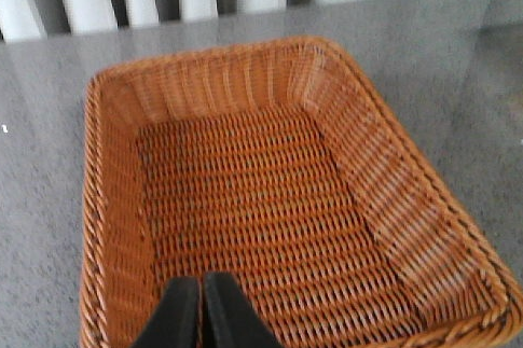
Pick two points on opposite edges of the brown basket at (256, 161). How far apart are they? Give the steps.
True size ≈ 24.6 cm
Edges: (84, 214), (459, 204)
Apparent size = √((459 − 84)² + (214 − 204)²) = 375 px
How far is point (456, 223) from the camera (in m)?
0.33
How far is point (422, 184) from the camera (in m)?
0.36
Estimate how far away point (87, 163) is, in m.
0.40
